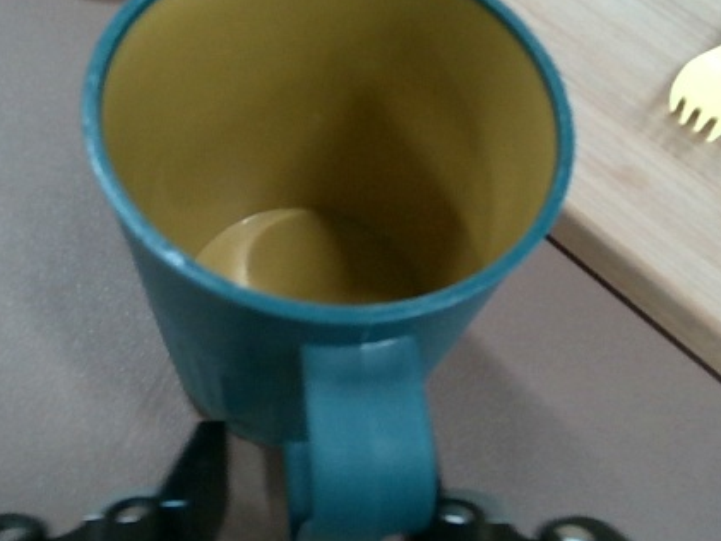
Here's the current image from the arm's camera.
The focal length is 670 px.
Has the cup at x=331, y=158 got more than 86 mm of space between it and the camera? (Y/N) Y
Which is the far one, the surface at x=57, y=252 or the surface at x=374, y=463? Probably the surface at x=57, y=252.
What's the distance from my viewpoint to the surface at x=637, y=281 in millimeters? Roughly 206 mm from the viewpoint.
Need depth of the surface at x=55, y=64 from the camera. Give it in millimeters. The camera is 229 mm from the surface at x=55, y=64.
